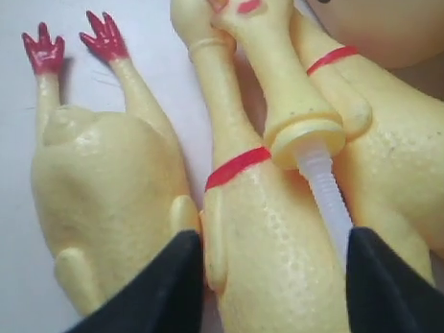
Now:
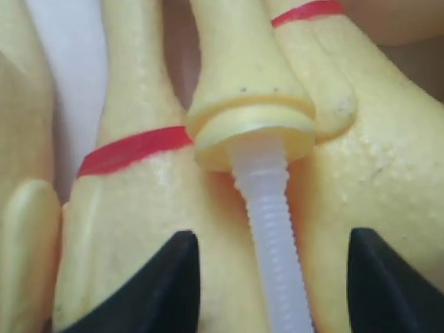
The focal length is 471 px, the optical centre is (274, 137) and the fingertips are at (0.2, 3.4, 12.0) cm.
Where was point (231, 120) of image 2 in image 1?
[288, 132]
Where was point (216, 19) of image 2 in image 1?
[270, 78]
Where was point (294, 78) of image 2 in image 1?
[324, 101]
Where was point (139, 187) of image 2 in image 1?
[243, 188]
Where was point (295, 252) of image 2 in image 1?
[341, 203]
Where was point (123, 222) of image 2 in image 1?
[238, 209]
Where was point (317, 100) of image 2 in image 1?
[344, 112]
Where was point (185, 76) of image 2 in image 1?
[261, 120]
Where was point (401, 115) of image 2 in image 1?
[402, 111]
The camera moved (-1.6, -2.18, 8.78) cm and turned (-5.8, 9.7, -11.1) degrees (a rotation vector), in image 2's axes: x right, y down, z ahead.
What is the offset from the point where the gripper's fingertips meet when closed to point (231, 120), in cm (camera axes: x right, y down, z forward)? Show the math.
Match in image 1: (288, 132)
Lens distortion: small
With the camera's turn undone = (288, 132) rotated by (5.8, -9.7, 11.1) degrees = (213, 79)
Disparity in y = 79 - 120 = -41 px
Pixels from centre = 79 - 137 = -58 px
Depth = (focal length * move down - pixels from centre * move ahead) / disparity = (471 * (-2.18) - (-58) * 8.78) / (-41) = (-1026.78 - (-509.24)) / (-41) = -517.54 / (-41) = 12.6 cm
Right of the camera = (x - centre x) * depth / focal length = (231 - 274) * 12.6 / 471 = -1.2 cm
Down from the camera = (y - centre y) * depth / focal length = (120 - 137) * 12.6 / 471 = -0.5 cm
Offset = (right, down, depth) - fingertips = (-1.2, -0.5, 12.6) - (0.2, 3.4, 12.0) = (-1.4, -3.9, 0.6) cm
Between the fingers? no
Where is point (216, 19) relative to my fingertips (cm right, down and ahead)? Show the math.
Match in image 1: (270, 78)
Lens distortion: small
With the camera's turn undone = (270, 78) rotated by (5.8, -9.7, 11.1) degrees = (206, 20)
Disparity in x = 206 - 216 = -10 px
Pixels from centre = 206 - 274 = -68 px
Depth = (focal length * move right - pixels from centre * move ahead) / disparity = (471 * (-1.6) - (-68) * 8.78) / (-10) = (-753.6 - (-597.04)) / (-10) = -156.56 / (-10) = 15.7 cm
Right of the camera = (x - centre x) * depth / focal length = (216 - 274) * 15.7 / 471 = -1.9 cm
Down from the camera = (y - centre y) * depth / focal length = (19 - 137) * 15.7 / 471 = -3.9 cm
Offset = (right, down, depth) - fingertips = (-1.9, -3.9, 15.7) - (0.2, 3.4, 12.0) = (-2.1, -7.3, 3.7) cm
Between the fingers? no
